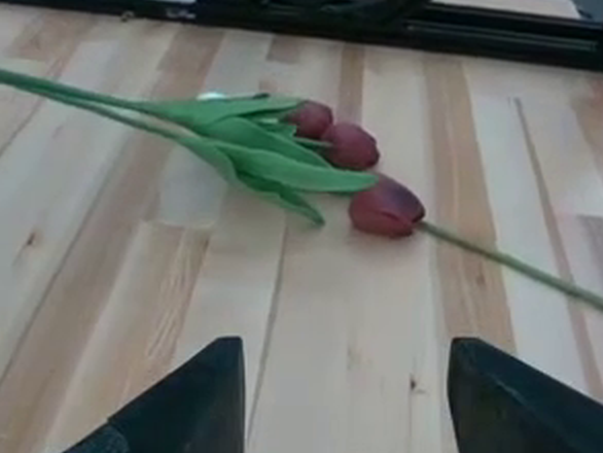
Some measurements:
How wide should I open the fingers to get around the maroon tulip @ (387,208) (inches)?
approx. 1.6 inches
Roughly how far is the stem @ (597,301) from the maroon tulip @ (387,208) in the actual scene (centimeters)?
approx. 13.5 centimeters
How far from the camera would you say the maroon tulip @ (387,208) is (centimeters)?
approx. 41.6 centimeters
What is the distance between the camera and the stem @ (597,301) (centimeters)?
approx. 39.0 centimeters
